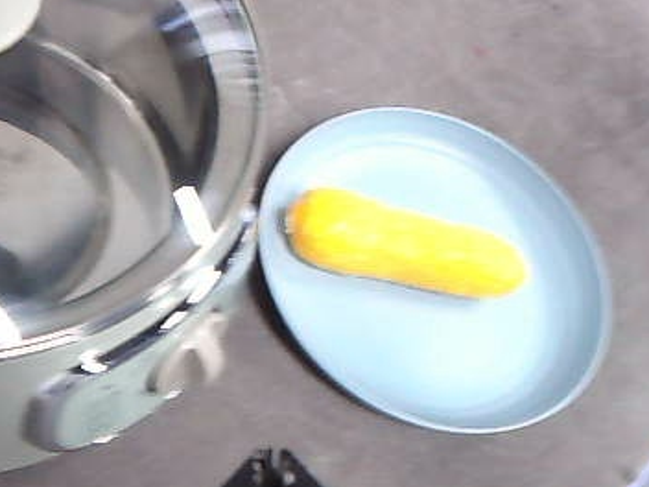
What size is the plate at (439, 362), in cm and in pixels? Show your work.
True span ≈ 20.2 cm
Edges: (277, 168), (592, 377)
Span in pixels = √((592 - 277)² + (377 - 168)²) = 378 px
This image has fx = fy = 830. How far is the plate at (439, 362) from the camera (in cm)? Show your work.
Distance from the camera = focal length × true span / span in pixels = 830 × 20.2 / 378 = 44.4 cm
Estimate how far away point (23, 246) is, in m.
0.390
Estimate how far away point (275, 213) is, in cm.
45.2
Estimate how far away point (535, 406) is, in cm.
43.4
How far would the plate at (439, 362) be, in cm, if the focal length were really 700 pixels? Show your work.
Distance from the camera = focal length × true span / span in pixels = 700 × 20.2 / 378 = 37.4 cm
